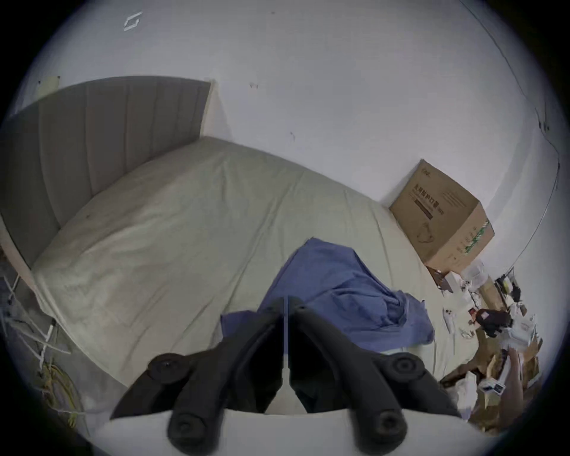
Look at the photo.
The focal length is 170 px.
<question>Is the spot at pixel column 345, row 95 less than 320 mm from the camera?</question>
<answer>No.</answer>
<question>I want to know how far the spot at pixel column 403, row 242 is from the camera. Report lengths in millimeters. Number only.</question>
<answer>814</answer>
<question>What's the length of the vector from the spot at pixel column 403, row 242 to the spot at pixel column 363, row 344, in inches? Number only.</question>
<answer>29.1</answer>
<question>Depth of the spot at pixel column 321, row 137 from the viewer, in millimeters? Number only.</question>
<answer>945</answer>
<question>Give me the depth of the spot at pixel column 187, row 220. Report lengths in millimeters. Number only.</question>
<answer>396</answer>
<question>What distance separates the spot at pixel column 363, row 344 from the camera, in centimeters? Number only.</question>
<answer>29.9</answer>
